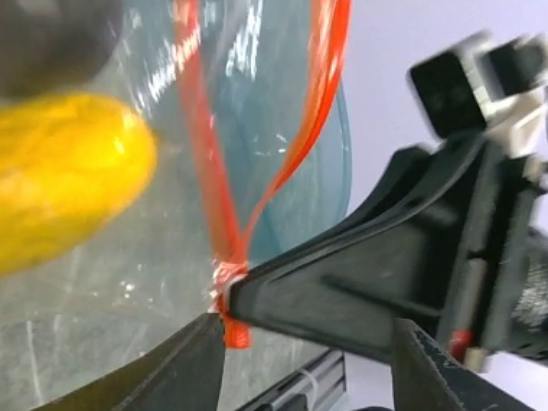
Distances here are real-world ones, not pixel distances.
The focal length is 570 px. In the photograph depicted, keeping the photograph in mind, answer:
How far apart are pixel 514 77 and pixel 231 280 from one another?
0.153 metres

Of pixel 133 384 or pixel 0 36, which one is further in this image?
pixel 0 36

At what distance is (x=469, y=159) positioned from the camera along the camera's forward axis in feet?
0.692

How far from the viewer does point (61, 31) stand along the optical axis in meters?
0.170

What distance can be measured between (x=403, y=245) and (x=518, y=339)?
72mm

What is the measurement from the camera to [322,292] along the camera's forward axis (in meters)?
0.199

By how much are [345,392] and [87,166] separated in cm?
72.1

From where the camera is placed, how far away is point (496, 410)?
0.081 m

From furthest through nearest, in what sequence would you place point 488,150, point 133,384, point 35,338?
point 35,338
point 488,150
point 133,384

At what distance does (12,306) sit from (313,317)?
0.165 metres

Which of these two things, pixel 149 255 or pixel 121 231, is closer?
pixel 121 231

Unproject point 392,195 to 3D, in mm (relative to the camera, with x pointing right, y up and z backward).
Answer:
(51, 4, -237)

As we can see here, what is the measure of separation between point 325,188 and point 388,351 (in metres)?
0.365

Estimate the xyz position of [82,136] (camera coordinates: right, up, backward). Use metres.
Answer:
(-0.057, 0.020, -0.178)

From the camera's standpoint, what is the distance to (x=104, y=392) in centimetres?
9.2

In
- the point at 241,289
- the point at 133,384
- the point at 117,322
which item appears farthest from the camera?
the point at 117,322

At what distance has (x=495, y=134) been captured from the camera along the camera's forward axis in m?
0.226

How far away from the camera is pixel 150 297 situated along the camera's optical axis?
1.271 feet

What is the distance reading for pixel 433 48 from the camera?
76.6 cm

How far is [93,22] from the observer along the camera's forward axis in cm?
17.7

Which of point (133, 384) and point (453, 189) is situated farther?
point (453, 189)

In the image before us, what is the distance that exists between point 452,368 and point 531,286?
141mm

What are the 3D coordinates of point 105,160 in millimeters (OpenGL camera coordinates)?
(-51, 13, -180)
